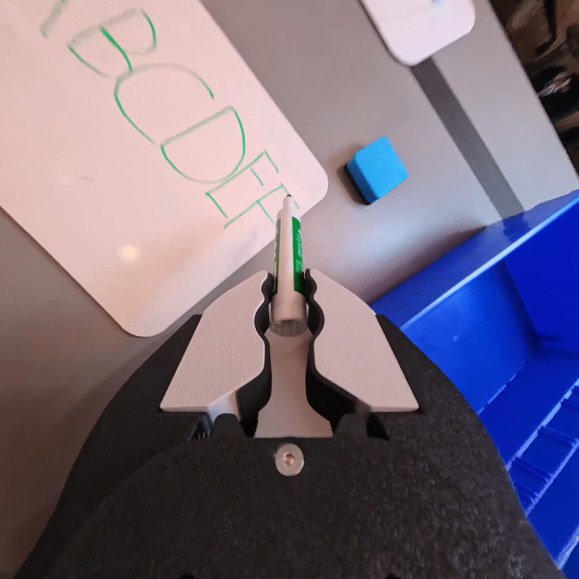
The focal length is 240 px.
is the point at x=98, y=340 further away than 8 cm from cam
yep
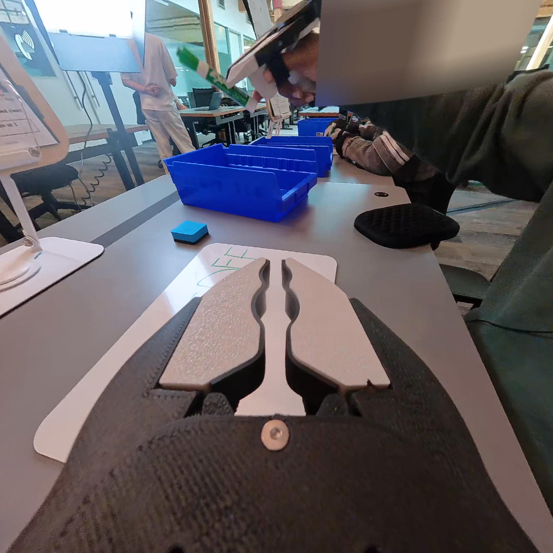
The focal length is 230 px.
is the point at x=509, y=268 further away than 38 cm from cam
nope
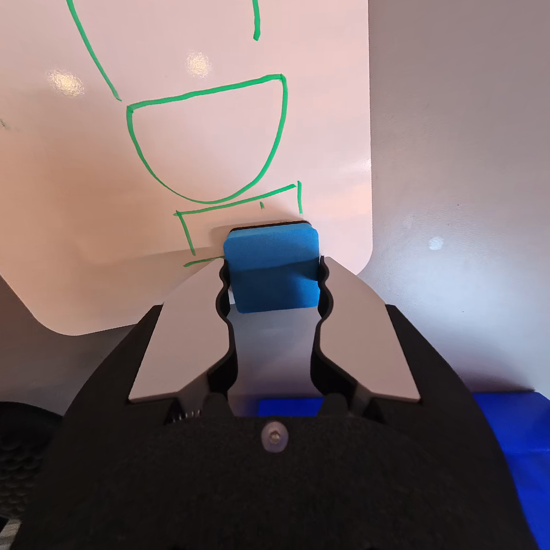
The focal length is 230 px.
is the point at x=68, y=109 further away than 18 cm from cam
nope
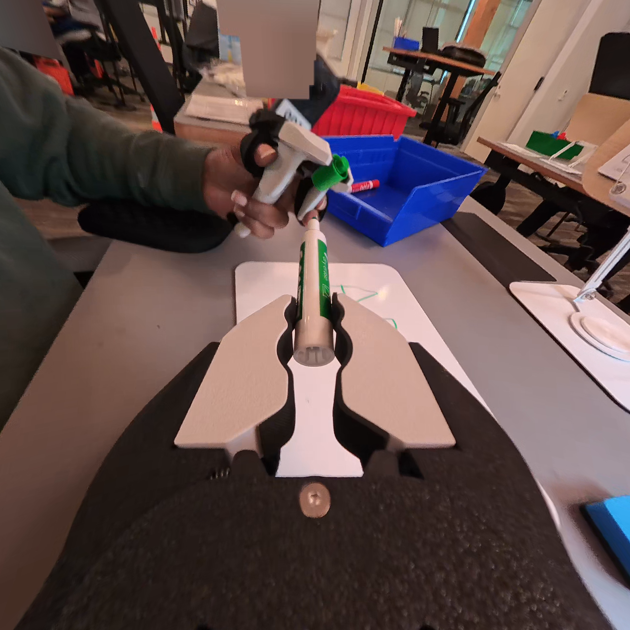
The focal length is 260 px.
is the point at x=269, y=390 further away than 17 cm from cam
nope
